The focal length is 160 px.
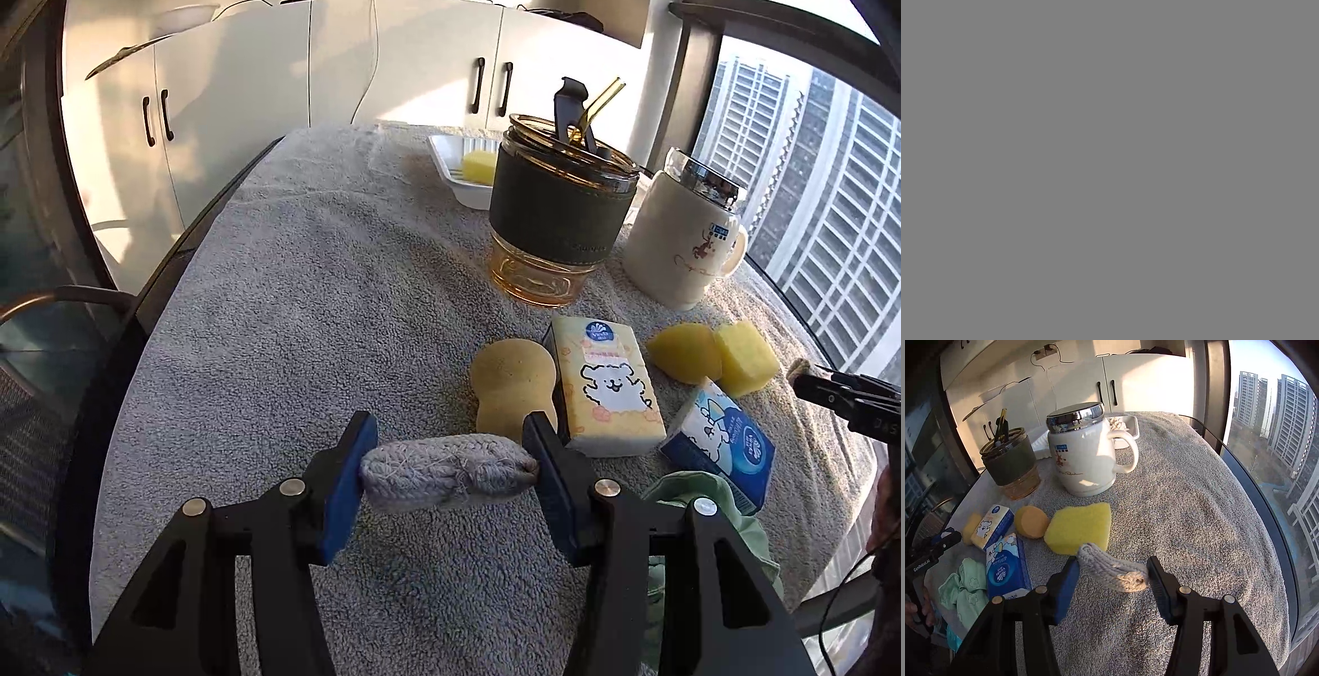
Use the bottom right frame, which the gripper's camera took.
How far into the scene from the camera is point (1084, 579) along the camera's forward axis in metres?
0.147

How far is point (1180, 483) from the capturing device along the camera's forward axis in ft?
0.712

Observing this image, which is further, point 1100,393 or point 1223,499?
point 1100,393

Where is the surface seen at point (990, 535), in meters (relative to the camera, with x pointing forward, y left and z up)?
(0.168, 0.167, -0.022)

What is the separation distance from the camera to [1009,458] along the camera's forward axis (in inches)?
7.30

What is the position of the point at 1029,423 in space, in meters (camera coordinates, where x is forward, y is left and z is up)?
(0.662, 0.451, 0.521)

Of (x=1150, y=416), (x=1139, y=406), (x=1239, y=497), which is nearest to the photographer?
(x=1239, y=497)

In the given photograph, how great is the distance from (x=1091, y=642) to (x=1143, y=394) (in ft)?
2.634

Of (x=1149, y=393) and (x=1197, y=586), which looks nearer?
(x=1197, y=586)

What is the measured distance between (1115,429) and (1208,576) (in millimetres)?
332

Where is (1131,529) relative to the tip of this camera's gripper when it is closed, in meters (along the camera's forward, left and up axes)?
(0.049, -0.020, 0.026)

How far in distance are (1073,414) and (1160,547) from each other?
17.0 centimetres

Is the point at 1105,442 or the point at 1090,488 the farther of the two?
the point at 1090,488

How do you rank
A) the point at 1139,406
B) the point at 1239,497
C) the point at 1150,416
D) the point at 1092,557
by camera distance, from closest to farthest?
1. the point at 1092,557
2. the point at 1239,497
3. the point at 1150,416
4. the point at 1139,406

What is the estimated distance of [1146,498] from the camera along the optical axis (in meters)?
0.207

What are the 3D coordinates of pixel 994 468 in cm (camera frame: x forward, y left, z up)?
(18.4, 18.0, 7.8)

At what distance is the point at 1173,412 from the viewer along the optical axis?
1.897 ft

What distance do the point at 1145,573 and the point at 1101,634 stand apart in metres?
0.071

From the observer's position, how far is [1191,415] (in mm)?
572

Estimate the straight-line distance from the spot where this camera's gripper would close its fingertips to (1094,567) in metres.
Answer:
0.029

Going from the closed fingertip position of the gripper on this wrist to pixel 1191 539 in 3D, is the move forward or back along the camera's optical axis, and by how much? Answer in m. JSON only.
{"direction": "forward", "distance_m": 0.030}

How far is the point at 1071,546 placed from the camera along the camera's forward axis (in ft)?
0.485

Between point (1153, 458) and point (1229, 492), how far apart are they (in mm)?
149

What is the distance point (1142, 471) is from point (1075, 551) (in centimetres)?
16.7

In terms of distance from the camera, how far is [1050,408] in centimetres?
59.9

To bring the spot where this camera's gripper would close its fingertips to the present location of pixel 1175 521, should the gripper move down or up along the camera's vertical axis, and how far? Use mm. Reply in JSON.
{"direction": "up", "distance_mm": 34}

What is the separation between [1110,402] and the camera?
579mm
